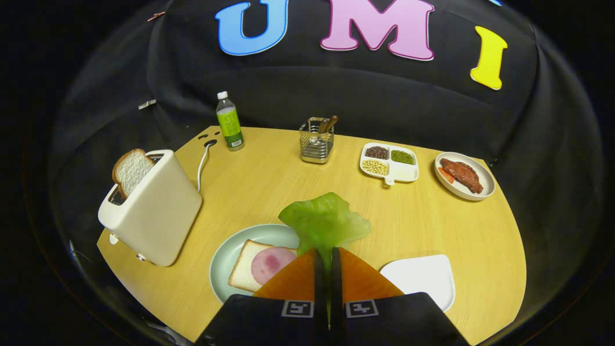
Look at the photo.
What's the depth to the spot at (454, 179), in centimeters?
Depth: 40.8 cm.
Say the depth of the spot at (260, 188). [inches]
Approximately 17.9 in.
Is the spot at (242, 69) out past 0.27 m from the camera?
Yes.
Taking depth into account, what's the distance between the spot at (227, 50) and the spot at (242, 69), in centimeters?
It comes to 12.8 cm.
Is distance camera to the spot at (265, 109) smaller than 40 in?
Yes.
